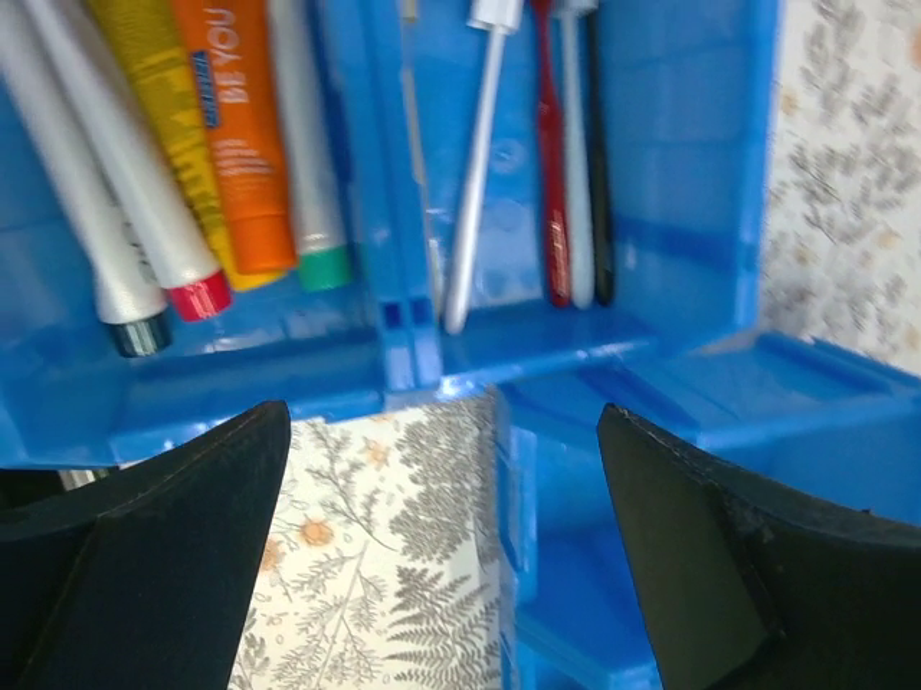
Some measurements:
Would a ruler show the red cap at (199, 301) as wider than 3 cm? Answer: No
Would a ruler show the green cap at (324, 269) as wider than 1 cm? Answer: Yes
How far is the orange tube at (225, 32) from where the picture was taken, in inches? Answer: 9.0
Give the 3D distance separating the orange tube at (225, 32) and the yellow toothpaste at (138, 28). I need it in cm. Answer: 4.4
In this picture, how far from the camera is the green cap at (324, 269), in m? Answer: 0.277
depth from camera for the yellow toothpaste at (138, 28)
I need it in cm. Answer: 24.0
